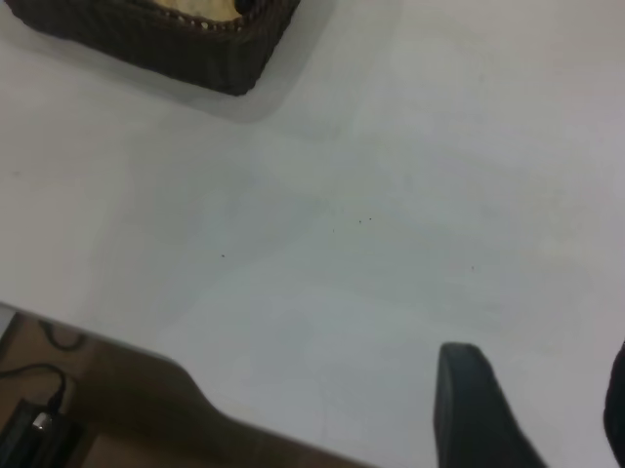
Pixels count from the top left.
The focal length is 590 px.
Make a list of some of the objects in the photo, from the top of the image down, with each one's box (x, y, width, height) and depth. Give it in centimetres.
- dark brown wicker basket: [6, 0, 294, 96]; 45.9 cm
- black power adapter: [0, 400, 84, 68]; 122.1 cm

